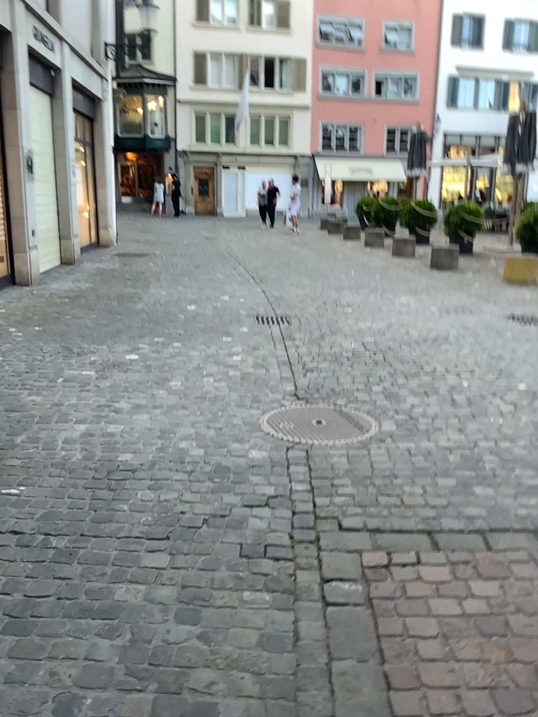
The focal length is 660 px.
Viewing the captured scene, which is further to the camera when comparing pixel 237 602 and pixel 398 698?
pixel 237 602

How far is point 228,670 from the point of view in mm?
1875

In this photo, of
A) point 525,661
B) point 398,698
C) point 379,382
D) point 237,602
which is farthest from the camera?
point 379,382

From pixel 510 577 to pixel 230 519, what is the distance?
1106 millimetres

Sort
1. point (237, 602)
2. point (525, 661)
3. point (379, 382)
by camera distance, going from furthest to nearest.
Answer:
point (379, 382) > point (237, 602) > point (525, 661)

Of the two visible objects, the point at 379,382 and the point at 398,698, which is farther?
the point at 379,382

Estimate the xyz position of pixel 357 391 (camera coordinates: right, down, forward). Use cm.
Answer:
(62, 23, 456)

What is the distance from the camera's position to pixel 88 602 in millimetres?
2152

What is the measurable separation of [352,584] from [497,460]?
140 cm

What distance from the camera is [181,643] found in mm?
1981

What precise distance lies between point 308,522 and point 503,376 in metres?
2.64

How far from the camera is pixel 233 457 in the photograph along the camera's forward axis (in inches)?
135

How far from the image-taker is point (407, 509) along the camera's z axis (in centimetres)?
287

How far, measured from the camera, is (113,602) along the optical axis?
2.16 m

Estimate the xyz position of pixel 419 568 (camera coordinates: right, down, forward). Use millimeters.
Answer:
(550, 765, 2407)

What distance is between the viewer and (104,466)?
322 cm

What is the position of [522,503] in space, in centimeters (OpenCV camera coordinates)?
(111, 64, 290)

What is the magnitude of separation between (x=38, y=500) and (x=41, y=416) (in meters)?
1.10

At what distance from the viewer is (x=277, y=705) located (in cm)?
176

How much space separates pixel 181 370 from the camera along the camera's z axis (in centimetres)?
497

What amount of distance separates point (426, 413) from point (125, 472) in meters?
1.92

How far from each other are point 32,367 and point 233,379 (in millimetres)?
1494
